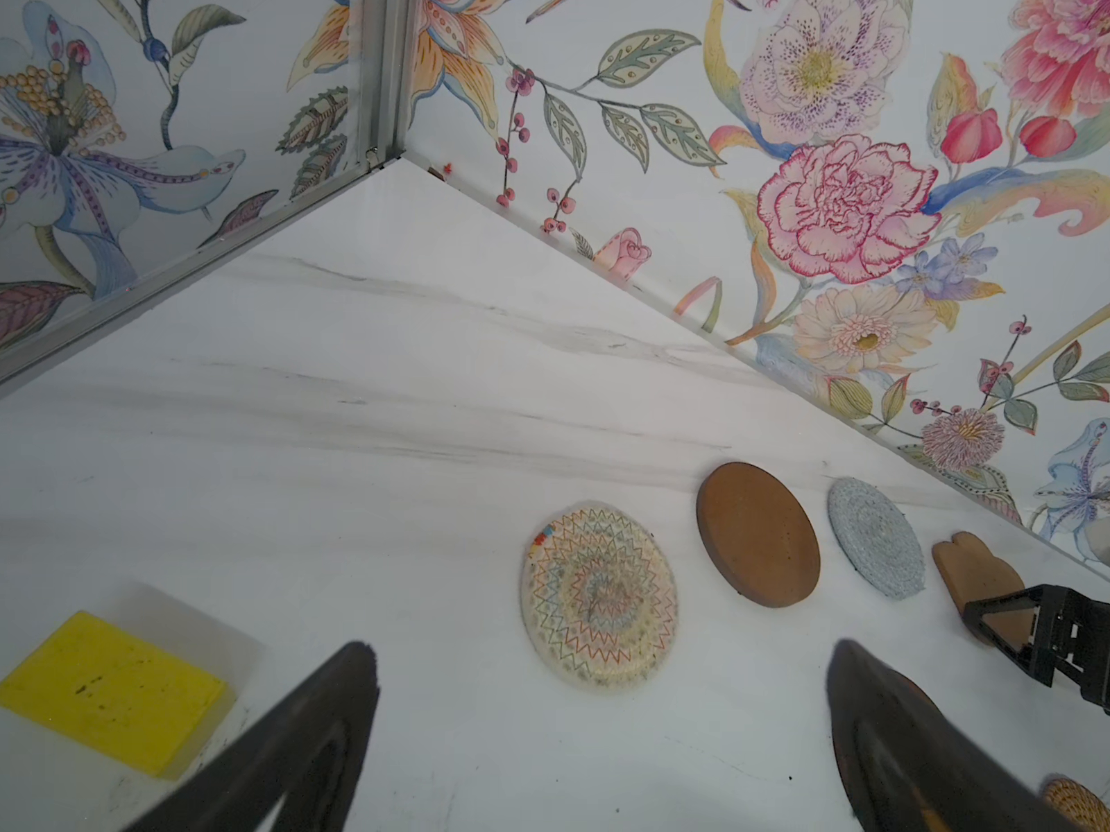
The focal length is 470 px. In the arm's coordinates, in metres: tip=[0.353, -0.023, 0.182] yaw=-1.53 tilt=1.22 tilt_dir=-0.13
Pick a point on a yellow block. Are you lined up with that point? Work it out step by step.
Yellow block: at (98, 686)
Spot straight below the gripper: (451, 764)
Error right in the image ≈ -0.131 m
Error up in the image ≈ 0.014 m
Image right, in the arm's axes = (cos(yaw), sin(yaw)) = (cos(-1.53), sin(-1.53)) = (0.041, -0.999)
Image up, in the arm's axes = (-sin(yaw), cos(yaw)) = (0.999, 0.041)
Move = error right × image right + error up × image up = -0.131 × (0.041, -0.999) + 0.014 × (0.999, 0.041) = (0.009, 0.131) m
New position = tip + move = (0.353, -0.023) + (0.009, 0.131) = (0.362, 0.108) m
Length of the move = √(0.009² + 0.131²) = 0.131 m
Lined up (within 0.02 m)? 0.131 ≥ 0.02, so no
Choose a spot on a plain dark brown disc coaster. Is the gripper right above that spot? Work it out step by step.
Plain dark brown disc coaster: at (755, 527)
Spot straight below the gripper: (451, 764)
Error right in the image ≈ 0.200 m
Error up in the image ≈ 0.146 m
Image right, in the arm's axes = (cos(yaw), sin(yaw)) = (cos(-1.53), sin(-1.53)) = (0.041, -0.999)
Image up, in the arm's axes = (-sin(yaw), cos(yaw)) = (0.999, 0.041)
Move = error right × image right + error up × image up = 0.200 × (0.041, -0.999) + 0.146 × (0.999, 0.041) = (0.154, -0.194) m
New position = tip + move = (0.353, -0.023) + (0.154, -0.194) = (0.507, -0.217) m
Length of the move = √(0.154² + (-0.194)²) = 0.248 m
Lined up (within 0.02 m)? 0.248 ≥ 0.02, so no
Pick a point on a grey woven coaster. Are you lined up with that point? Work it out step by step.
Grey woven coaster: at (870, 527)
Spot straight below the gripper: (451, 764)
Error right in the image ≈ 0.337 m
Error up in the image ≈ 0.174 m
Image right, in the arm's axes = (cos(yaw), sin(yaw)) = (cos(-1.53), sin(-1.53)) = (0.041, -0.999)
Image up, in the arm's axes = (-sin(yaw), cos(yaw)) = (0.999, 0.041)
Move = error right × image right + error up × image up = 0.337 × (0.041, -0.999) + 0.174 × (0.999, 0.041) = (0.188, -0.330) m
New position = tip + move = (0.353, -0.023) + (0.188, -0.330) = (0.541, -0.353) m
Length of the move = √(0.188² + (-0.330)²) = 0.380 m
Lined up (within 0.02 m)? 0.380 ≥ 0.02, so no
